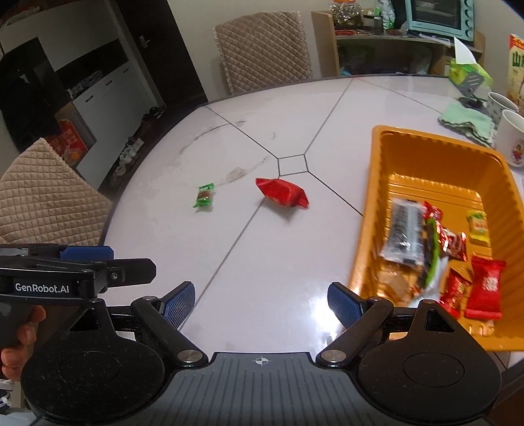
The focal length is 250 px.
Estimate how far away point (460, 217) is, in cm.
24.9
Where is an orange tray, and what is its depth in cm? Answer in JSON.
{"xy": [459, 176], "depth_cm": 26.6}
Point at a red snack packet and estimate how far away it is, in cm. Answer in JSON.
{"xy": [284, 193], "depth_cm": 30.8}
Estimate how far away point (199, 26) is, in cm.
101.0
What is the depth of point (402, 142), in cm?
28.3
